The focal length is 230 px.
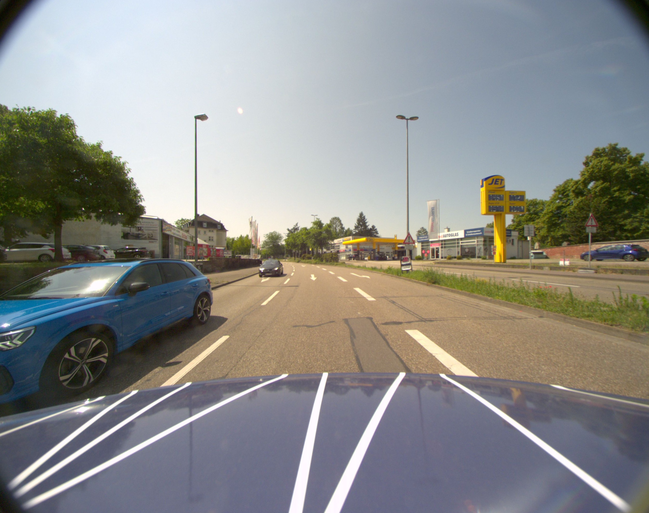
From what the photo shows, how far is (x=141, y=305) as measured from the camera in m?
3.68

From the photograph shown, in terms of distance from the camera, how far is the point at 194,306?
16.8 feet

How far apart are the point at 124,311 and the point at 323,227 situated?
125 ft

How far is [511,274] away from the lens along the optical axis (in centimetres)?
1558

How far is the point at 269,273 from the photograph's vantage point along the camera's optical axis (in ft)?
58.4

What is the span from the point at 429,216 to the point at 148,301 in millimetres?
30129

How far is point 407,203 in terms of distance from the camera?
47.9 ft

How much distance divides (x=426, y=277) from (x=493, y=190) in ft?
49.0

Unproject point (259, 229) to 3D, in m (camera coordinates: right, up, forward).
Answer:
(-12.83, 5.65, 43.75)

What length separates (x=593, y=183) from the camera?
134 feet

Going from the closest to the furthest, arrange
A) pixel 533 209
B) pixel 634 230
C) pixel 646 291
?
pixel 646 291
pixel 634 230
pixel 533 209

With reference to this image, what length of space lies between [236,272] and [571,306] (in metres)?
23.0

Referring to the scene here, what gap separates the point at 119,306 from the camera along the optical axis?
3374 mm

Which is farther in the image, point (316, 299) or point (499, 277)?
point (499, 277)

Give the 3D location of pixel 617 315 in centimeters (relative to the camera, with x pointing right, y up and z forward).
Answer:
(599, -115, 469)

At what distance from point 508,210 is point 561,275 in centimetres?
921

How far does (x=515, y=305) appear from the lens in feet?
20.6

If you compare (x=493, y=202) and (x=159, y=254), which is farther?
(x=159, y=254)

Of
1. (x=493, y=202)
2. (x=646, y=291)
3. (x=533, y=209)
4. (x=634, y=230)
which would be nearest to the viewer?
(x=646, y=291)

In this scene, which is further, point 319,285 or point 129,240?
point 129,240

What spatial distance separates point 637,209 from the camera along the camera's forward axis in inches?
1386

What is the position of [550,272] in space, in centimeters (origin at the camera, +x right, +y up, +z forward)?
(1496, -92, 1514)

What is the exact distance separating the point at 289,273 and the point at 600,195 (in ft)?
168
